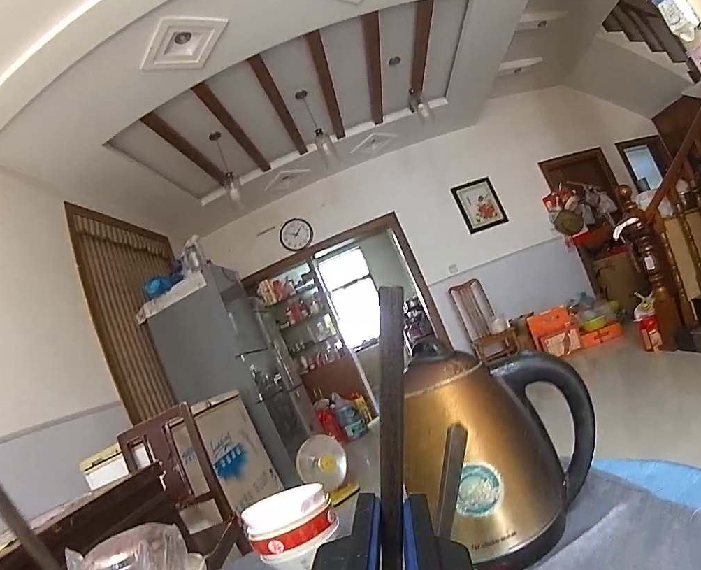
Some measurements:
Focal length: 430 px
Is the distance from the camera to point (395, 148) greater than the distance to point (465, 101)? Reply YES or NO.
YES.
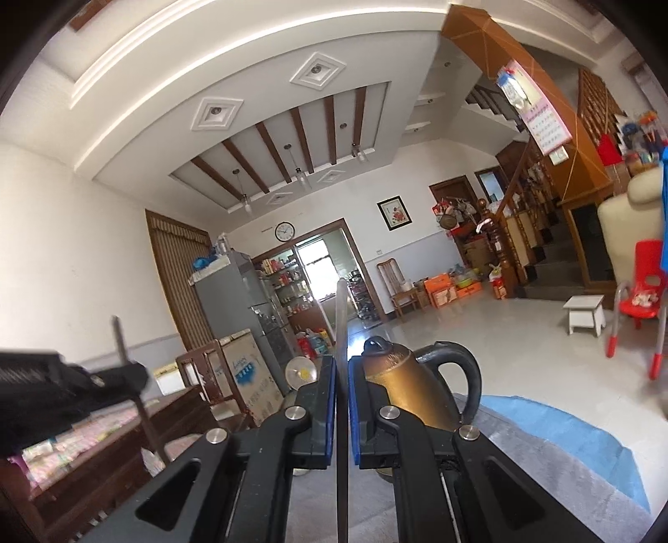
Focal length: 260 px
Is the distance from the camera to point (260, 343) greater than the distance to point (442, 318)? Reply YES or NO.
NO.
